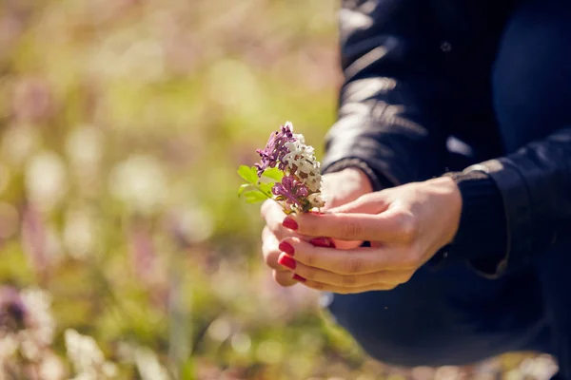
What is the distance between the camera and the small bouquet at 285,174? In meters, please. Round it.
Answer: Approximately 0.89 m
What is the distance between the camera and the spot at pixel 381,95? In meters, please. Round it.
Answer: Approximately 1.15 m
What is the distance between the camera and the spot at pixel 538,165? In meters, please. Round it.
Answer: Approximately 1.01 m
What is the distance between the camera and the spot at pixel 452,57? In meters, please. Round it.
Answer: Approximately 1.21 m
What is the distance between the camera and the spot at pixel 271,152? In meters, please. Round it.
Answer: Approximately 0.88 m
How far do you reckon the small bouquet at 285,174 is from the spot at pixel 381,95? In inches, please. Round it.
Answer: Approximately 12 in
